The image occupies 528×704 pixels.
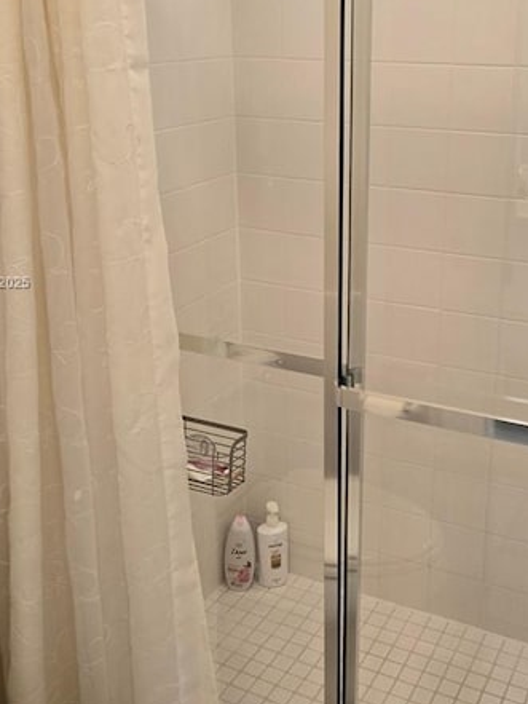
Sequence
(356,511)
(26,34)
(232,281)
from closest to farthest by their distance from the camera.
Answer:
(26,34) → (356,511) → (232,281)

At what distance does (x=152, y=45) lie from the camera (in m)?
1.79

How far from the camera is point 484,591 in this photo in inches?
84.6

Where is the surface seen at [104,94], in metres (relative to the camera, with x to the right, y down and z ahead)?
(-0.24, -0.39, 1.34)

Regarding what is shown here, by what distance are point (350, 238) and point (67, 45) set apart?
52 cm

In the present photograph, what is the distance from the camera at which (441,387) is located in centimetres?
186

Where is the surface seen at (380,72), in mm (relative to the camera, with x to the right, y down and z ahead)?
(230, -552, 1724)

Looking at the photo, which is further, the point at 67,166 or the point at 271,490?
the point at 271,490

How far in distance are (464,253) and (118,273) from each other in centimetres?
82

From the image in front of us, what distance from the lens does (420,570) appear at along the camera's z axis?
2.13m

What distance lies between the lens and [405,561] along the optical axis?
210 cm

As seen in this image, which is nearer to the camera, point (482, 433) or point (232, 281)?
point (482, 433)

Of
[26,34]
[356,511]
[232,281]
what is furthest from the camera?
[232,281]

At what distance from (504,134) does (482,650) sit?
3.95 feet

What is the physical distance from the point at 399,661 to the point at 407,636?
7cm

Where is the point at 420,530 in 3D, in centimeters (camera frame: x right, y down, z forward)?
(37, 41, 210)

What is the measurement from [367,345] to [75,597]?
2.30 feet

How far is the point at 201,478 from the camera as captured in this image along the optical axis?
2.00 metres

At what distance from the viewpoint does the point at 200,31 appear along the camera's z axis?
1910 mm

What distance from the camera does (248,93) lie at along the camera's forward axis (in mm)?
1981

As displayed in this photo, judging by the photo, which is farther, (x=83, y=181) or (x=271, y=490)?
(x=271, y=490)

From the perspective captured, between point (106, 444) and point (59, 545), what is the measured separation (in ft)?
0.86

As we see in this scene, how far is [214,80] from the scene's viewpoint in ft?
6.41
